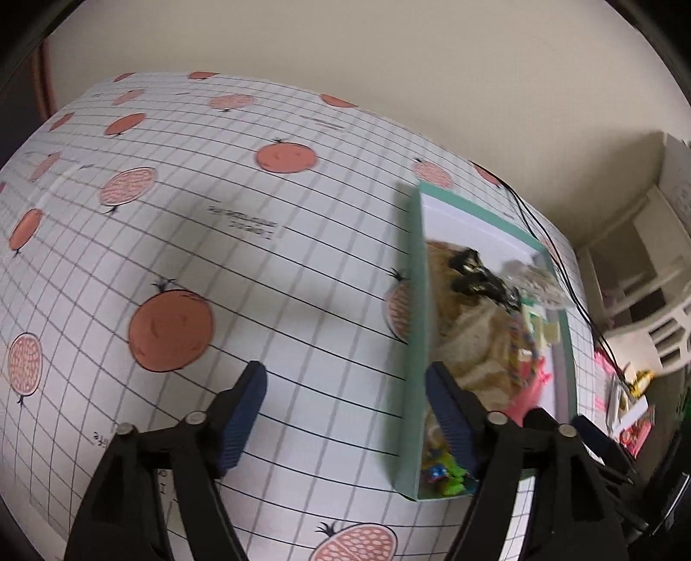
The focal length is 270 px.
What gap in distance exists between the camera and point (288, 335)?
7.16 inches

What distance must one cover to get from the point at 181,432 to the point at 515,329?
211 millimetres

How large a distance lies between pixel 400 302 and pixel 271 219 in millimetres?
132

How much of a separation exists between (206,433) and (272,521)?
0.394 ft

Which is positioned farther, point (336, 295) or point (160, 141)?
point (160, 141)

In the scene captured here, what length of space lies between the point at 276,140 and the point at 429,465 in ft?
1.145

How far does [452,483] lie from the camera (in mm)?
131

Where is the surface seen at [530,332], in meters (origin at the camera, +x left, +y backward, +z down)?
(-0.170, -0.199, 0.032)

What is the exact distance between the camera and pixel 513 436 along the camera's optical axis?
0.062m

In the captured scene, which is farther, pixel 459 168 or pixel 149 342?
pixel 459 168

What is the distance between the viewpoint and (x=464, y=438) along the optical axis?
0.234 feet

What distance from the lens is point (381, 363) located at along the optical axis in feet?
0.631

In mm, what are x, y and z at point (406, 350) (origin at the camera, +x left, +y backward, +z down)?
(-48, -202, 41)

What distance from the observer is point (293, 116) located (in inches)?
11.93

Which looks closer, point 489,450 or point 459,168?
point 489,450

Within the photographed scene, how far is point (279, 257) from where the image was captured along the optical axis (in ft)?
0.674

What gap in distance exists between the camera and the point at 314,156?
27.1 cm
